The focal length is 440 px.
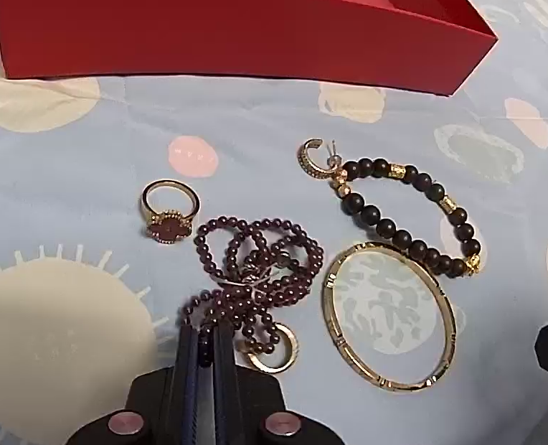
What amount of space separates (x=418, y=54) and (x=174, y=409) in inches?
7.70

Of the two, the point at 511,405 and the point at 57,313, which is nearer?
the point at 57,313

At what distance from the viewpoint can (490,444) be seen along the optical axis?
149 millimetres

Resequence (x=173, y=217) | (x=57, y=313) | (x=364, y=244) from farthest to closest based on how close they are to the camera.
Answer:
(x=364, y=244)
(x=173, y=217)
(x=57, y=313)

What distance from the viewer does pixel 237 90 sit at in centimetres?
18.8

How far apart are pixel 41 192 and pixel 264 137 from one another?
0.091 meters

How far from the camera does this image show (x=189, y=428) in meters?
0.080

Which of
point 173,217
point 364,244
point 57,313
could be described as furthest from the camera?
point 364,244

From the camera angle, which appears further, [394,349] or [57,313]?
[394,349]

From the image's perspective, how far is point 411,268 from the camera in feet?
0.575

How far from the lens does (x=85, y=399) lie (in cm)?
11.2

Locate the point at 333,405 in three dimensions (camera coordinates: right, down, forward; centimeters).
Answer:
(2.1, 6.0, 13.8)

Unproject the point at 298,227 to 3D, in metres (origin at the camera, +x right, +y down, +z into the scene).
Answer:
(0.009, 0.002, 0.163)

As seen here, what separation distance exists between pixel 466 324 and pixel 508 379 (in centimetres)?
3.4

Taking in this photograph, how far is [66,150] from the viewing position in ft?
0.483

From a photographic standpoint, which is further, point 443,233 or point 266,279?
point 443,233

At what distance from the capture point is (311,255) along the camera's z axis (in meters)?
0.159

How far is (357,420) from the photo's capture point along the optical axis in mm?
138

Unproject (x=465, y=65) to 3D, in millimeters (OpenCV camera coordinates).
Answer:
(109, -85, 219)

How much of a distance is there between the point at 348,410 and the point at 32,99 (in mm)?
165

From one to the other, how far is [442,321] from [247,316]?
83mm

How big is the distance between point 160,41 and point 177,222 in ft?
0.242

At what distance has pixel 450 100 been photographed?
244mm
